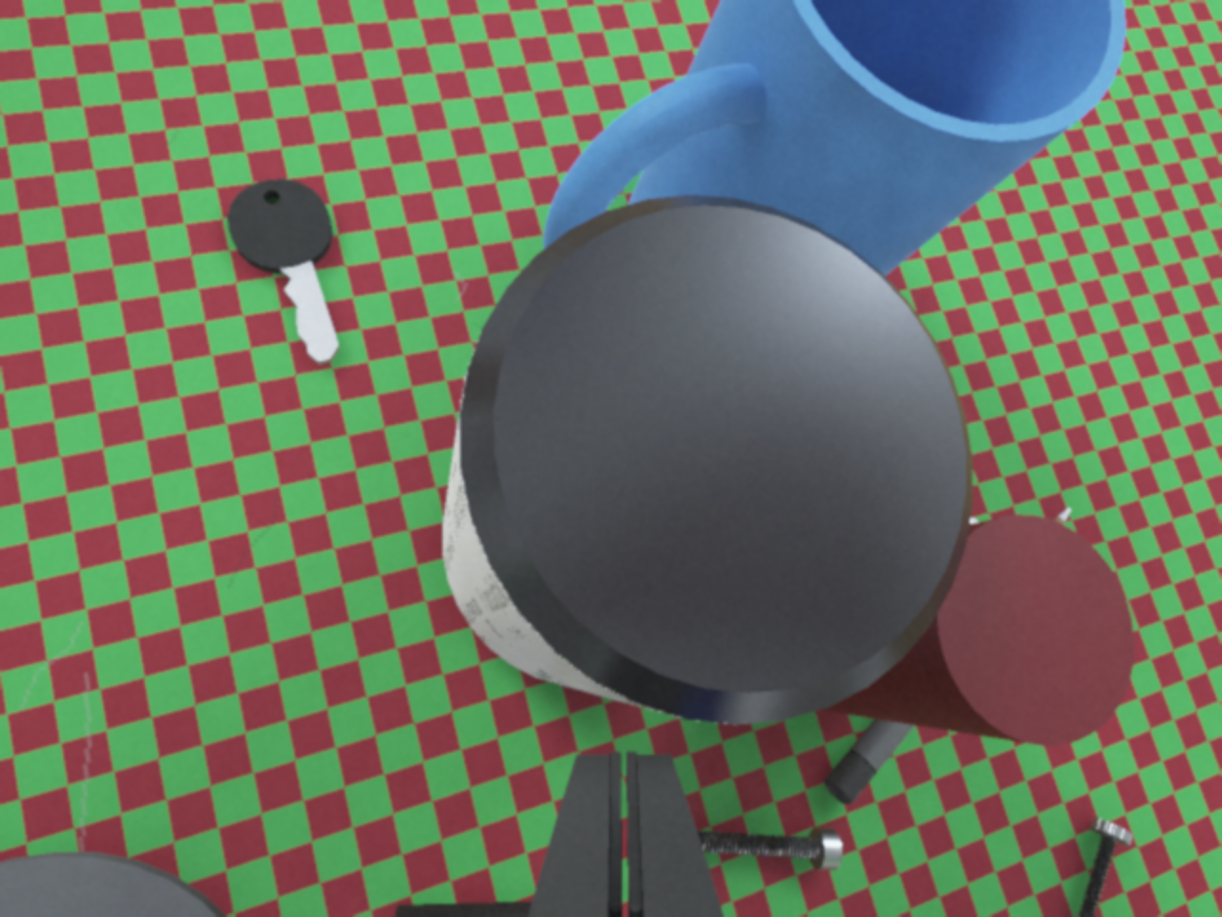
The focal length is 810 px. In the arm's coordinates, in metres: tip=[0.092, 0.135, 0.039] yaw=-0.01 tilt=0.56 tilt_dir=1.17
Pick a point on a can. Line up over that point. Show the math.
Can: pixel (705, 465)
Going straight down, the gripper lands at: (537, 728)
Error right in the image ≈ 0.007 m
Error up in the image ≈ 0.042 m
Image right, in the arm's axes = (cos(yaw), sin(yaw)) = (cos(-0.01), sin(-0.01)) = (1.000, -0.010)
Image up, in the arm's axes = (-sin(yaw), cos(yaw)) = (0.010, 1.000)
Move = error right × image right + error up × image up = 0.007 × (1.000, -0.010) + 0.042 × (0.010, 1.000) = (0.007, 0.042) m
Goal = tip + move = (0.092, 0.135) + (0.007, 0.042) = (0.099, 0.177) m
Length of the move = √(0.007² + 0.042²) = 0.043 m
Lined up before the move (within 0.02 m)? 0.043 ≥ 0.02, so no
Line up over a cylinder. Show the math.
Cylinder: pixel (1014, 642)
Going straight down, the gripper lands at: (537, 728)
Error right in the image ≈ 0.071 m
Error up in the image ≈ 0.020 m
Image right, in the arm's axes = (cos(yaw), sin(yaw)) = (cos(-0.01), sin(-0.01)) = (1.000, -0.010)
Image up, in the arm's axes = (-sin(yaw), cos(yaw)) = (0.010, 1.000)
Move = error right × image right + error up × image up = 0.071 × (1.000, -0.010) + 0.020 × (0.010, 1.000) = (0.071, 0.019) m
Goal = tip + move = (0.092, 0.135) + (0.071, 0.019) = (0.163, 0.154) m
Length of the move = √(0.071² + 0.019²) = 0.073 m
Lined up before the move (within 0.02 m)? 0.073 ≥ 0.02, so no
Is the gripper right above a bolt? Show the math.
Bolt: pixel (778, 845)
Going straight down, the gripper lands at: (537, 728)
Error right in the image ≈ 0.059 m
Error up in the image ≈ -0.028 m
Image right, in the arm's axes = (cos(yaw), sin(yaw)) = (cos(-0.01), sin(-0.01)) = (1.000, -0.010)
Image up, in the arm's axes = (-sin(yaw), cos(yaw)) = (0.010, 1.000)
Move = error right × image right + error up × image up = 0.059 × (1.000, -0.010) + (-0.028) × (0.010, 1.000) = (0.059, -0.029) m
Goal = tip + move = (0.092, 0.135) + (0.059, -0.029) = (0.151, 0.106) m
Length of the move = √(0.059² + (-0.029)²) = 0.066 m
Lined up (within 0.02 m)? 0.066 ≥ 0.02, so no
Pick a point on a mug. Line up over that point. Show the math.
Mug: pixel (848, 121)
Going straight down, the gripper lands at: (537, 728)
Error right in the image ≈ 0.039 m
Error up in the image ≈ 0.105 m
Image right, in the arm's axes = (cos(yaw), sin(yaw)) = (cos(-0.01), sin(-0.01)) = (1.000, -0.010)
Image up, in the arm's axes = (-sin(yaw), cos(yaw)) = (0.010, 1.000)
Move = error right × image right + error up × image up = 0.039 × (1.000, -0.010) + 0.105 × (0.010, 1.000) = (0.040, 0.105) m
Goal = tip + move = (0.092, 0.135) + (0.040, 0.105) = (0.132, 0.240) m
Length of the move = √(0.040² + 0.105²) = 0.112 m
Lined up before the move (within 0.02 m)? 0.112 ≥ 0.02, so no
